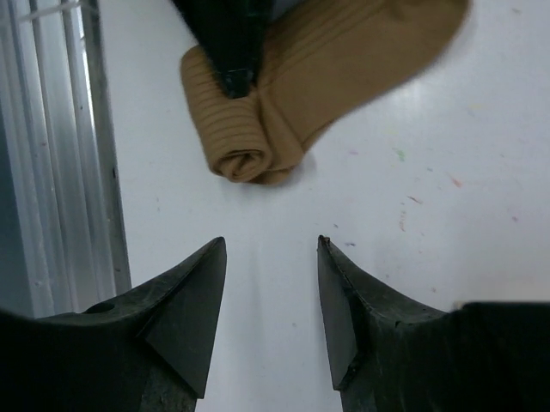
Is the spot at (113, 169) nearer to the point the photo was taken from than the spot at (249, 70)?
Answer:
No
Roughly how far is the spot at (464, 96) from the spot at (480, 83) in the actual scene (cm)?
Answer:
About 1.1 cm
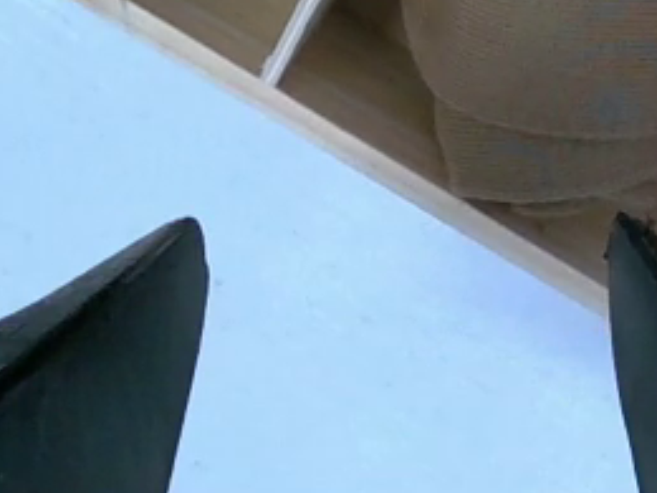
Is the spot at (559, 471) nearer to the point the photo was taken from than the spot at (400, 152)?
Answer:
No
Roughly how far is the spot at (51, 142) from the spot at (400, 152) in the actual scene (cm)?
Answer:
About 12.1 cm
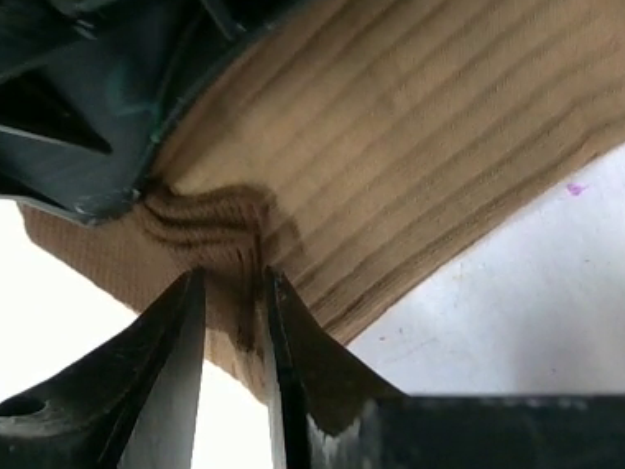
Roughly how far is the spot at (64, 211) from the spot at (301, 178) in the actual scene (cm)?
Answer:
About 5.4 cm
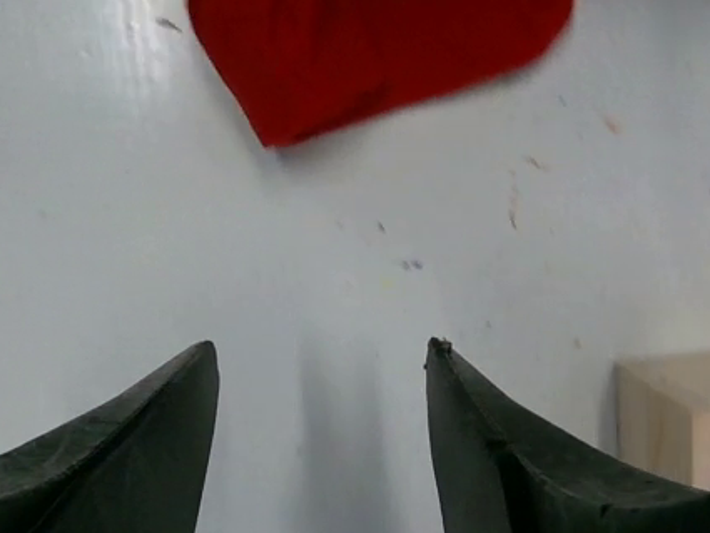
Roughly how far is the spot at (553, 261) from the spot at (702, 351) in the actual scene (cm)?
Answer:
About 6.3 cm
